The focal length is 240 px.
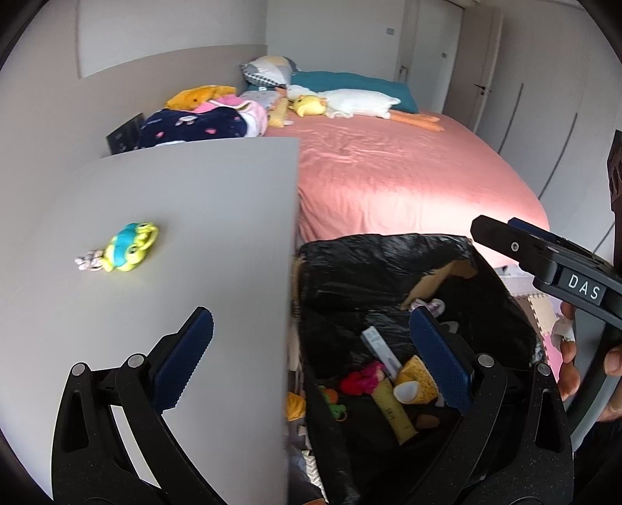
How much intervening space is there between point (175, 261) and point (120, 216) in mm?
140

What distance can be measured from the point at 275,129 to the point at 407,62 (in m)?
3.367

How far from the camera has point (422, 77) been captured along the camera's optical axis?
115.39 inches

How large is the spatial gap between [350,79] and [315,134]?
86.6 cm

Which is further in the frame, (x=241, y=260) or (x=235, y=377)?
(x=241, y=260)

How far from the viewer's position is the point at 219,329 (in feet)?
0.535

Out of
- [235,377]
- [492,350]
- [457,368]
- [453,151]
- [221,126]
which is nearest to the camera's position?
[457,368]

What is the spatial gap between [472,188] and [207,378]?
3.806ft

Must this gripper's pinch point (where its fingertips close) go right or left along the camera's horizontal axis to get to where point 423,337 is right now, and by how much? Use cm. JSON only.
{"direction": "right", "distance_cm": 4.8}

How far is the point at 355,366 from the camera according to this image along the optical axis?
41.1 centimetres

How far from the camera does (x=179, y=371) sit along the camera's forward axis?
0.230 ft

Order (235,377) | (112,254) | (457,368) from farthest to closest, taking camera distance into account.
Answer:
1. (112,254)
2. (235,377)
3. (457,368)

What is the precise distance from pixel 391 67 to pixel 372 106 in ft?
5.270

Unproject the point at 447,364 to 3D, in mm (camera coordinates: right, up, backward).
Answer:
(48, -41, -69)

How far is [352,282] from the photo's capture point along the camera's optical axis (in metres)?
0.396

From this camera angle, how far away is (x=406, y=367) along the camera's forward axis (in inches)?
15.17

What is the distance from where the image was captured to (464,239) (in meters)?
0.362

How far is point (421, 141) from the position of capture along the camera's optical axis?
1.183 metres

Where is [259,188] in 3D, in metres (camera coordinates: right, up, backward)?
(-0.066, 0.074, -0.283)

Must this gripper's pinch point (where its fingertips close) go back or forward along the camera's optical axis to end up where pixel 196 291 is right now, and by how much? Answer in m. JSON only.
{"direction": "forward", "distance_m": 0.052}

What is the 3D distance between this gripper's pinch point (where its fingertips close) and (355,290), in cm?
29.4

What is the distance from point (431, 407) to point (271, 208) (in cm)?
44.3

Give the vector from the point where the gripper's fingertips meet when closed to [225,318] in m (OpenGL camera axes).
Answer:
(-0.067, -0.018, -0.040)

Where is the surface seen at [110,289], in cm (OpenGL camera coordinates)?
(-19.9, -4.0, -17.0)

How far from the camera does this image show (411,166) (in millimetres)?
959

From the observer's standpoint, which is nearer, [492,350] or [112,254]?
[112,254]

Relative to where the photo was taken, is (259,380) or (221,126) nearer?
(259,380)
